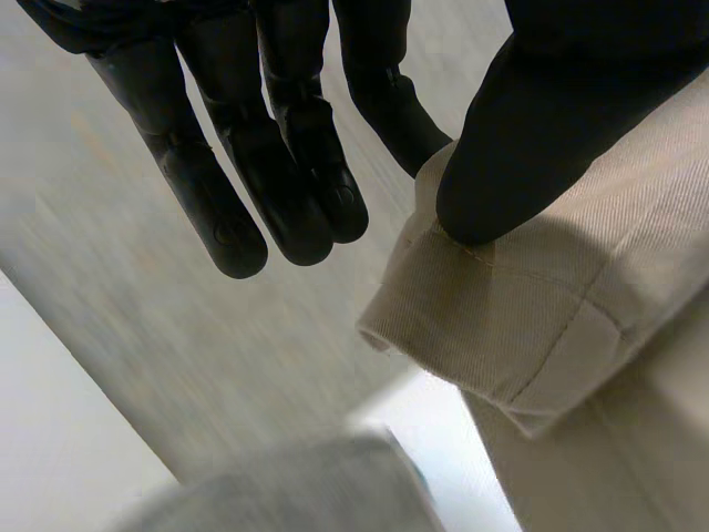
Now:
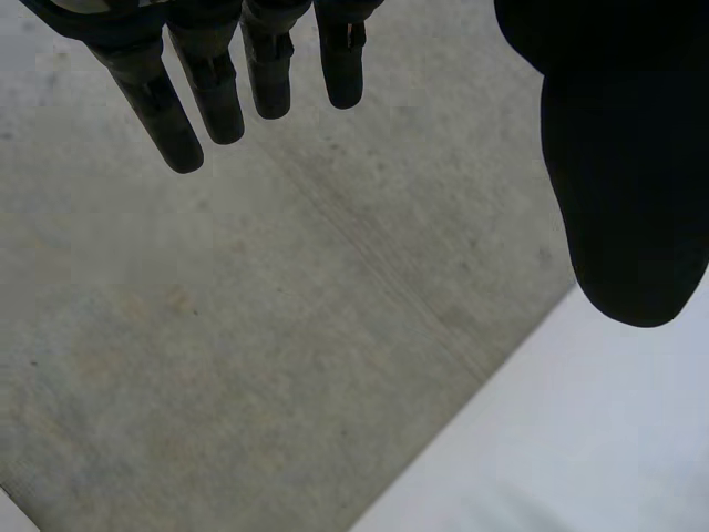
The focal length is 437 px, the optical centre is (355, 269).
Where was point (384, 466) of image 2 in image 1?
[385, 373]
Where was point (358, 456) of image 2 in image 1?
[364, 363]
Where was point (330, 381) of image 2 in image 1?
[348, 298]
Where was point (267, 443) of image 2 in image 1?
[289, 343]
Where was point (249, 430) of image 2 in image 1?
[276, 330]
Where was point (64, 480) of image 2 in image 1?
[118, 351]
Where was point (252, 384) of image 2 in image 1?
[281, 292]
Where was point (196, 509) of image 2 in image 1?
[226, 388]
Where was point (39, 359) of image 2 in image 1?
[100, 248]
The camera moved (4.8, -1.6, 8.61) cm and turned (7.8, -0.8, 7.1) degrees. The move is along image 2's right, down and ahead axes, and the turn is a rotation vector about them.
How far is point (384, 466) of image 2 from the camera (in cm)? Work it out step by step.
Match in image 1: (385, 373)
Lens distortion: small
Without the rotation = (385, 373) rotated by (-7.8, 0.8, -7.1) degrees = (410, 433)
Parallax in y = 433 - 466 = -33 px
Pixels from centre = 433 - 269 = 164 px
Depth = (focal length * move down - pixels from centre * move ahead) / parallax = (437 * (-1.6) - 164 * 8.61) / (-33) = (-699.2 - 1412.04) / (-33) = -2111.24 / (-33) = 64.0 cm
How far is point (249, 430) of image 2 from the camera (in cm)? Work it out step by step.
Match in image 1: (276, 330)
Lens distortion: small
Without the rotation = (276, 330) rotated by (-7.8, 0.8, -7.1) degrees = (292, 401)
Parallax in x = 292 - 249 = 43 px
Pixels from centre = 292 - 355 = -63 px
Depth = (focal length * move right - pixels from centre * move ahead) / parallax = (437 * 4.8 - (-63) * 8.61) / 43 = (2097.6 - (-542.43)) / 43 = 2640.03 / 43 = 61.4 cm
